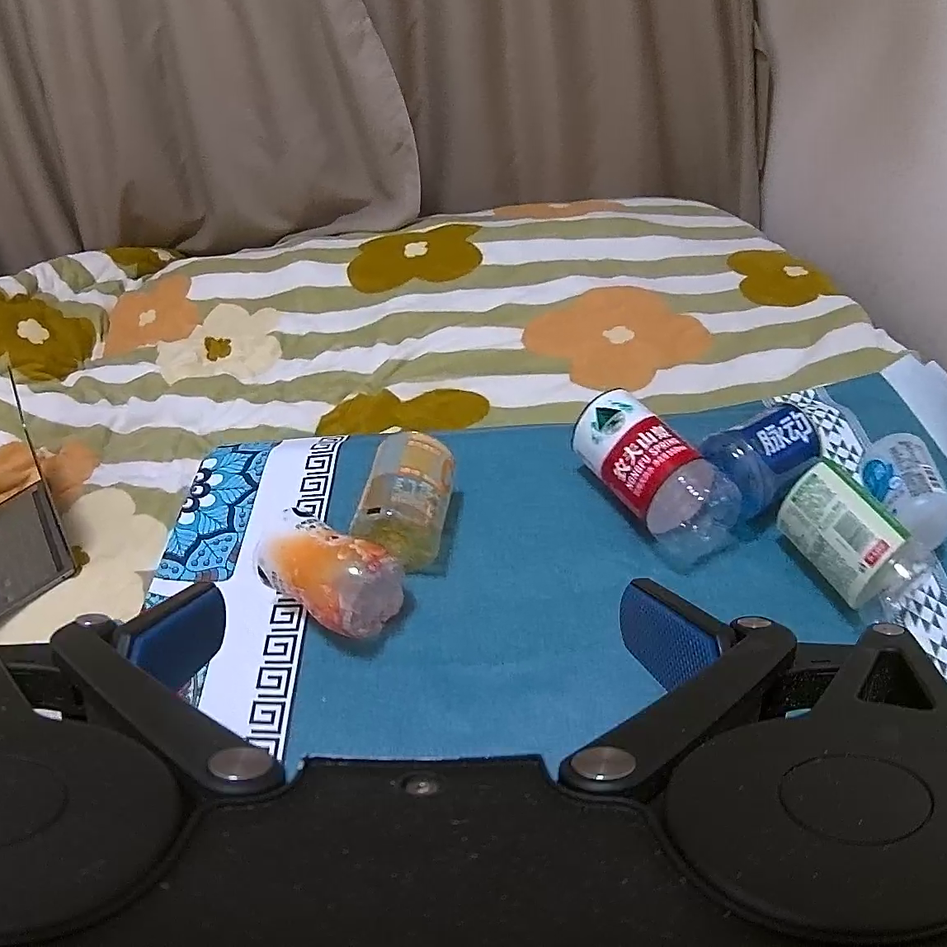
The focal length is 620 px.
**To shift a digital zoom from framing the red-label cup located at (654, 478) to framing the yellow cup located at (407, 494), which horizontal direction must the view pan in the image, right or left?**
left

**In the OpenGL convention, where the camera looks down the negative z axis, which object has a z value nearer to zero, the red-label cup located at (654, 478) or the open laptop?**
the red-label cup

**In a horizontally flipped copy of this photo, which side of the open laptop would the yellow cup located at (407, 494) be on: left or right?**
left

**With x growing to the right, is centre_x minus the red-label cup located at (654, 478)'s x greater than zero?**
no

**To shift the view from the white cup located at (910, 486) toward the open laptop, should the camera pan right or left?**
left

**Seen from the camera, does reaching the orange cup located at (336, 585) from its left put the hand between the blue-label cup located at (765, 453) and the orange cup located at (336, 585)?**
no

